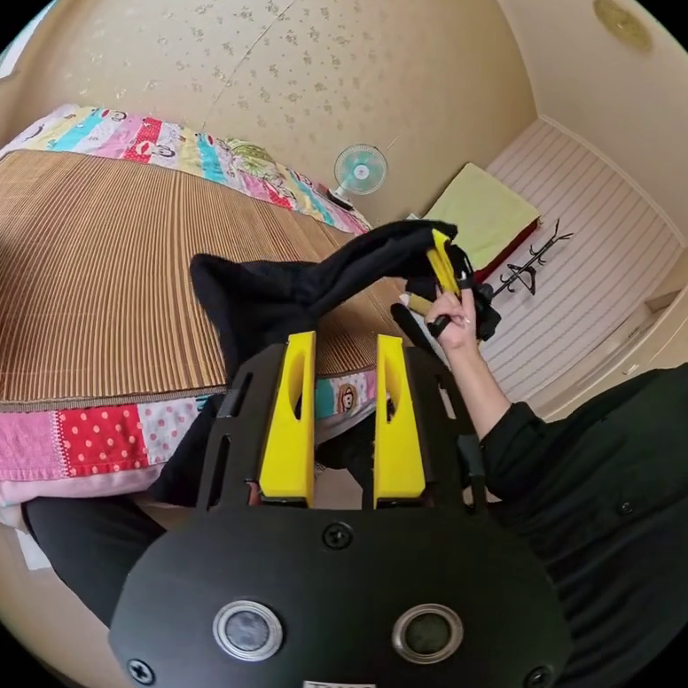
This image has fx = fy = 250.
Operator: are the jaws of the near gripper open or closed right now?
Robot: Open
Operator: Need to know how much deeper the fan at (360, 169) is than point (263, 132). In feet, please. Answer in a sentence.
Robot: The depth offset of the fan at (360, 169) relative to point (263, 132) is 0.8 ft.
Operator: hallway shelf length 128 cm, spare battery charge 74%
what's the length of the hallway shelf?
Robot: 128 cm
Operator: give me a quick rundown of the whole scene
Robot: A bedroom seen through a fisheye lens, with a brown striped mat over colorful patchwork bedding and a small fan by the far edge of the bed. A black gripper with yellow jaws is in the foreground, and a person in dark clothes is handling a black garment with another yellow-tipped tool. There's patterned wallpaper behind, plus a pale yellow-green flat surface and a dark rack on the right.
Operator: Distance of point (380, 140) from the lens? In feet, please. Tell me briefly.
Robot: The distance from the camera to point (380, 140) is 4.7 ft.
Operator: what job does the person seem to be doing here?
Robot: Handling or folding black clothing
